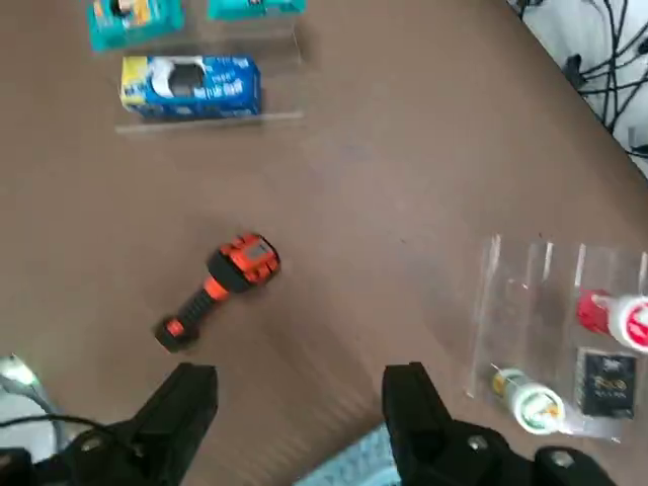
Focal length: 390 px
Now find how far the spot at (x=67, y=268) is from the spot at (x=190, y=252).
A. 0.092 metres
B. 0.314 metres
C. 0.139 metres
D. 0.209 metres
D
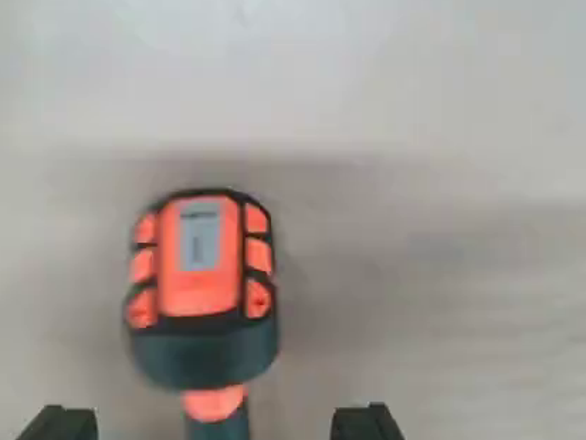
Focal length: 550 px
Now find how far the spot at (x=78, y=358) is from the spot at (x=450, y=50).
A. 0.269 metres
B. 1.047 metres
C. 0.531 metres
A
